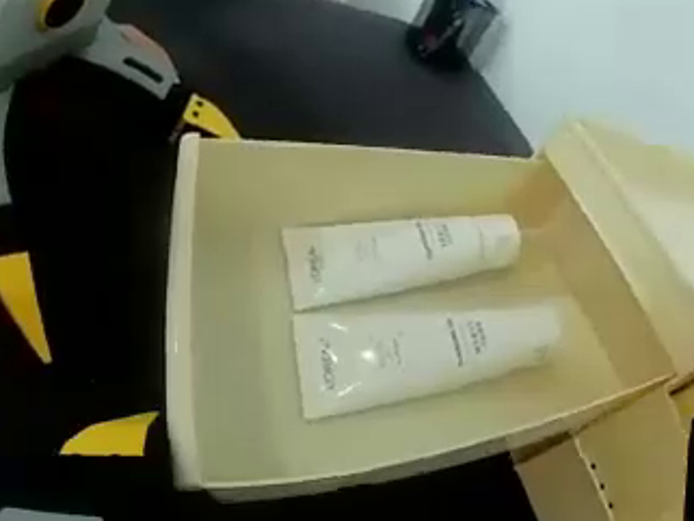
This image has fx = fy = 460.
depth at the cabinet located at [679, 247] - 15 cm
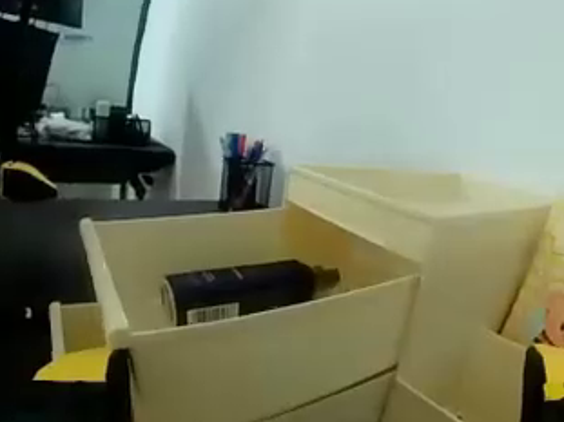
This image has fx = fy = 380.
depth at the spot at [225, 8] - 96 cm
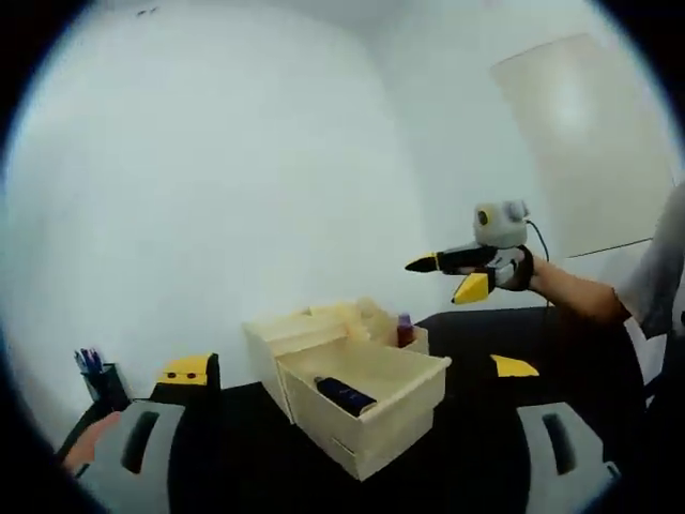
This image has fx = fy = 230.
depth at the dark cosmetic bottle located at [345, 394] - 22 cm
